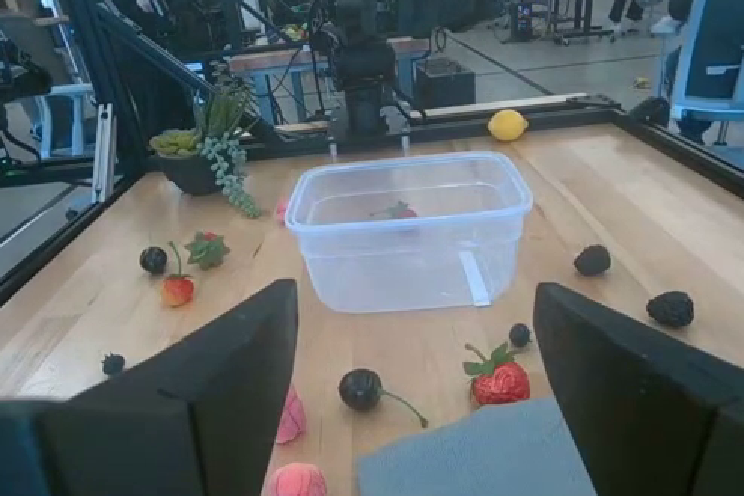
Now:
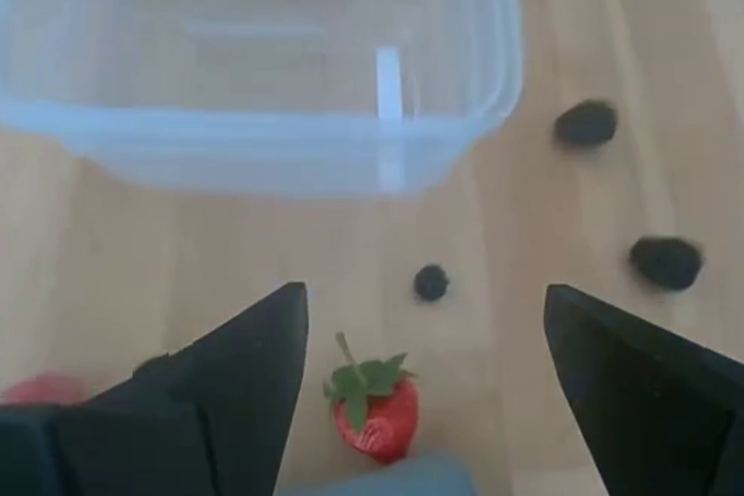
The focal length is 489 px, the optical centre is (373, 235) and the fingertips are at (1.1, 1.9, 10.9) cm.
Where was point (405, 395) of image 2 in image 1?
[516, 362]
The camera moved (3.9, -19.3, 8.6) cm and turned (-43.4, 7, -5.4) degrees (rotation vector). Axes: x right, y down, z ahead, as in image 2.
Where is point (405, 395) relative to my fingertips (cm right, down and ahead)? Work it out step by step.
Match in image 1: (516, 362)
Lens distortion: small
Corrected for the turn = (516, 362) rotated by (43.4, -7, 5.4) degrees = (466, -20)
Parallax in y = -20 - 395 = -415 px
Pixels from centre = -20 - 235 = -255 px
Depth = (focal length * move down - pixels from centre * move ahead) / parallax = (489 * (-19.3) - (-255) * 8.6) / (-415) = (-9437.7 - (-2193)) / (-415) = -7244.7 / (-415) = 17.5 cm
Right of the camera = (x - centre x) * depth / focal length = (405 - 373) * 17.5 / 489 = 1.1 cm
Down from the camera = (y - centre y) * depth / focal length = (395 - 235) * 17.5 / 489 = 5.7 cm
Offset = (right, down, depth) - fingertips = (1.1, 5.7, 17.5) - (1.1, 1.9, 10.9) = (0.0, 3.8, 6.6) cm
Between the fingers? no
